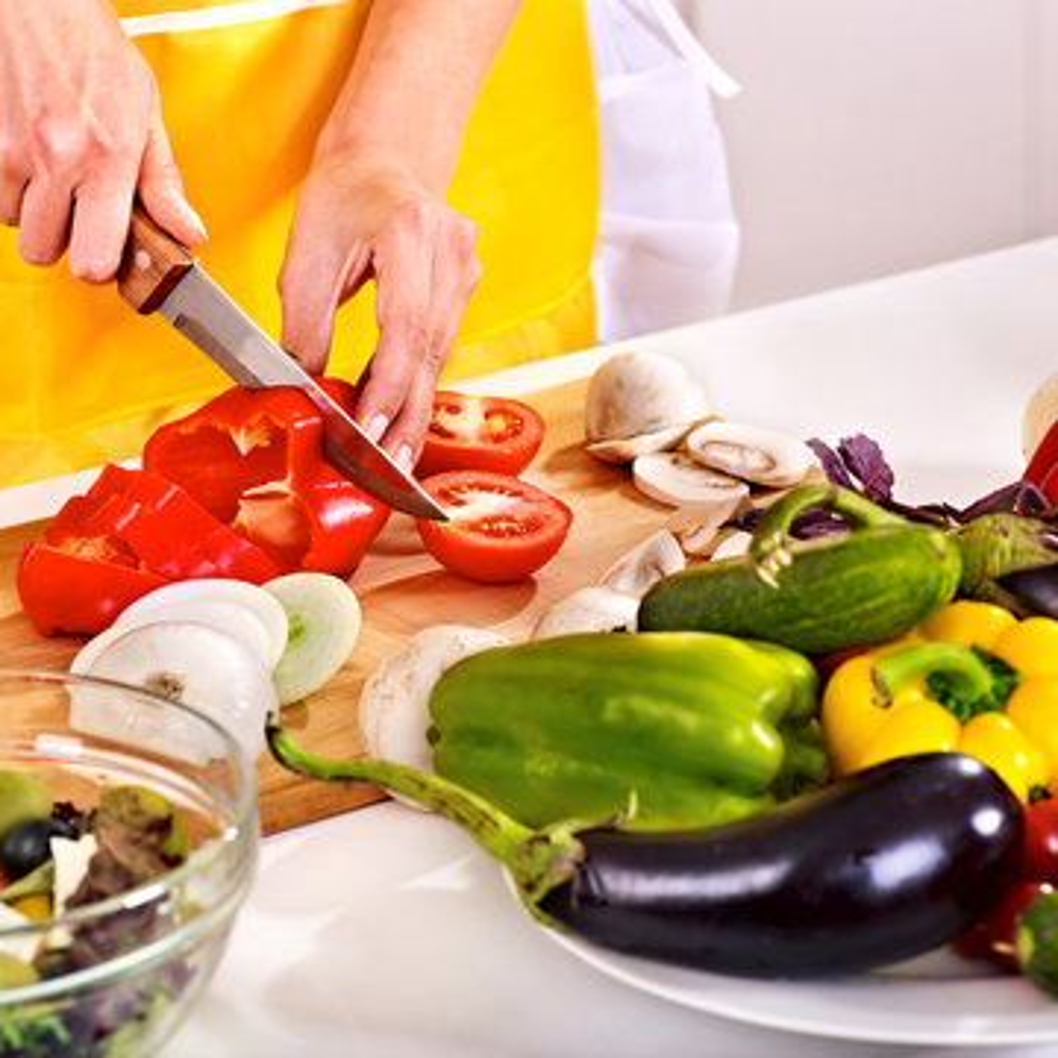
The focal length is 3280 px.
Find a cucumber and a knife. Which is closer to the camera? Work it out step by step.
Cucumber: pixel (815, 586), depth ≈ 117.1 cm
Knife: pixel (254, 357), depth ≈ 144.6 cm
Depths: 117.1 < 144.6
Closer to the camera: cucumber
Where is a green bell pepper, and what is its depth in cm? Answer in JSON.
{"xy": [630, 727], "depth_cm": 114.7}
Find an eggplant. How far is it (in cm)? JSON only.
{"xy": [756, 868], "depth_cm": 105.2}
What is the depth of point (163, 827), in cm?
105.0
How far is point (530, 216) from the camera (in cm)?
184.4
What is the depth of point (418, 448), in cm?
152.5
